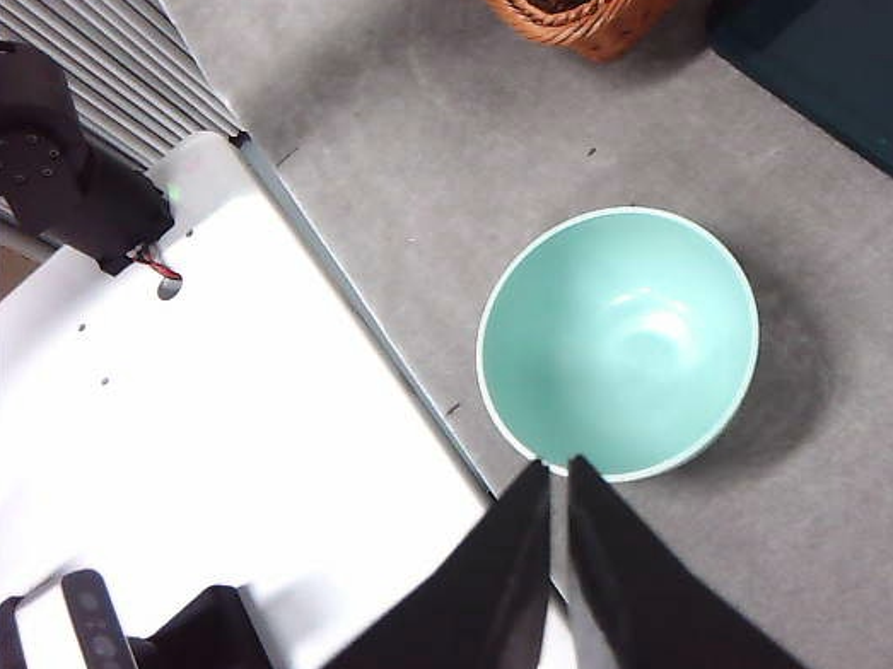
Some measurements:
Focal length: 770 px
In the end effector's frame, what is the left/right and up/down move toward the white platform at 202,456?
left: 198mm, then down: 168mm
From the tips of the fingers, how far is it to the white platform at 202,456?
373mm
